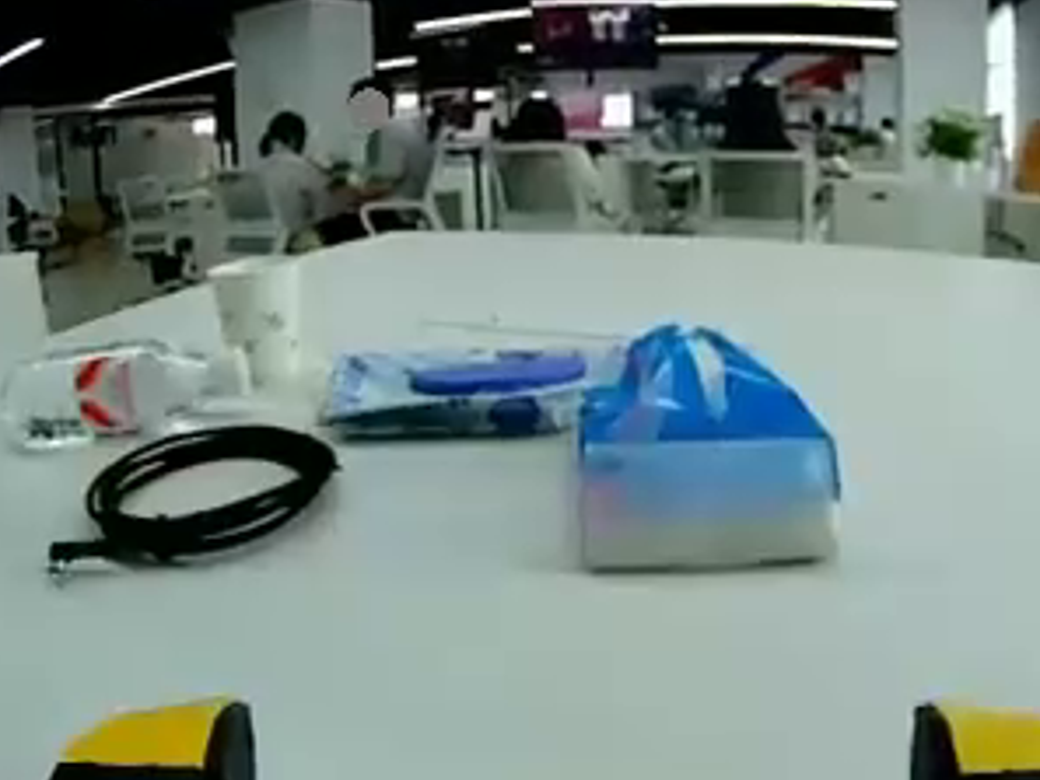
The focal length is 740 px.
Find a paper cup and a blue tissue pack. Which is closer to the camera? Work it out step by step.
Paper cup: pixel (257, 292), depth ≈ 51.5 cm
Blue tissue pack: pixel (705, 459), depth ≈ 27.8 cm
Comparison: 27.8 < 51.5
Answer: blue tissue pack
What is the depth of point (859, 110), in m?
5.183
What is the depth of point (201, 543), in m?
0.288
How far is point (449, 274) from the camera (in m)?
0.957
